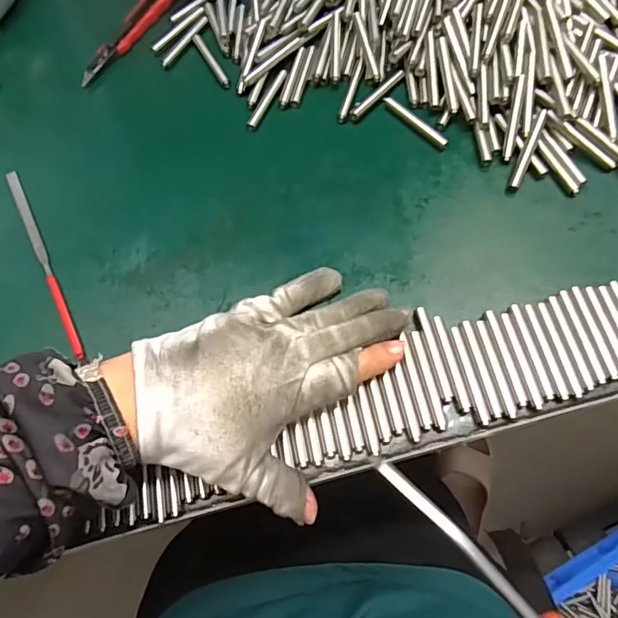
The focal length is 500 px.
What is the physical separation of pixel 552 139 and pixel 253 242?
220mm

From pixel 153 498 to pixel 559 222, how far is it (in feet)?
0.99

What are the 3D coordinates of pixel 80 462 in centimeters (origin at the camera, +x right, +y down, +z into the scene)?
(-9.5, 6.4, 21.0)

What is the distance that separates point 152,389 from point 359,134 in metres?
0.24

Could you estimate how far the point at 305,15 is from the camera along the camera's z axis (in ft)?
1.30

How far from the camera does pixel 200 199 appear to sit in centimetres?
34.9

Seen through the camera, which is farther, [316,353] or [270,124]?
[270,124]

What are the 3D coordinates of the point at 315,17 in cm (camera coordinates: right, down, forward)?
(0.5, -23.0, 39.7)

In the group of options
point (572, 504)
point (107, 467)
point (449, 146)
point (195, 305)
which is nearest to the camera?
point (107, 467)

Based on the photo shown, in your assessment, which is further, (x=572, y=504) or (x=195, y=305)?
(x=572, y=504)

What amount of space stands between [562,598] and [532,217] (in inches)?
28.71

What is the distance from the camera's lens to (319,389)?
26.9 centimetres

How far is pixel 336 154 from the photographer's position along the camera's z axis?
365 mm

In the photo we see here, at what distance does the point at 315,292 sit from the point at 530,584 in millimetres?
315

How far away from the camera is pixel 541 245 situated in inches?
12.83

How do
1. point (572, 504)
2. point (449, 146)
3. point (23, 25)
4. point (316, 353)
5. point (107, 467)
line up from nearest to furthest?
point (107, 467), point (316, 353), point (449, 146), point (23, 25), point (572, 504)

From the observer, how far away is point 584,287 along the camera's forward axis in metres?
0.31

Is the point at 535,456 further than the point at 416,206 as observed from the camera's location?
Yes

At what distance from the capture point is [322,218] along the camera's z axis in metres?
0.34

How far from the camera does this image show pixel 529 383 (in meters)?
0.29

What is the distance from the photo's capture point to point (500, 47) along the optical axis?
35.9cm

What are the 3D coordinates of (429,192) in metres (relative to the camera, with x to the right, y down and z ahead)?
(0.083, -0.080, 0.347)

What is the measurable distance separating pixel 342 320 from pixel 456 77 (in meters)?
0.21
